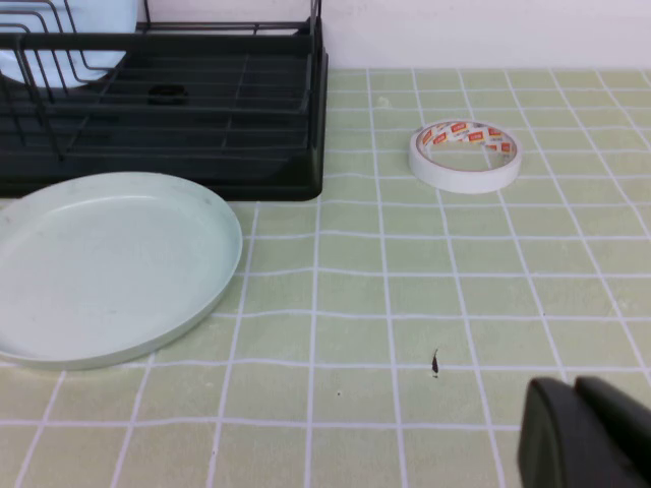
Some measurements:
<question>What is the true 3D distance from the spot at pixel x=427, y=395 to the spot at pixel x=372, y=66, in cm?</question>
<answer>I'd say 45.7 centimeters.</answer>
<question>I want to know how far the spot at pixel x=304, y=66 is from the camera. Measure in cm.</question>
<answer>The spot at pixel x=304, y=66 sits about 63.8 centimeters away.</answer>
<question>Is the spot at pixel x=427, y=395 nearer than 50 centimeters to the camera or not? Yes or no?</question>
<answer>yes</answer>
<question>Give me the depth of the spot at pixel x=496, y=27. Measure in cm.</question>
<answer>It's about 67.8 centimeters away.</answer>
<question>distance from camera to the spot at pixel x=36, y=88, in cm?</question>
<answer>I'd say 47.3 centimeters.</answer>
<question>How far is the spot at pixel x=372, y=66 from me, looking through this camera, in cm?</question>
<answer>The depth is 70.5 centimeters.</answer>
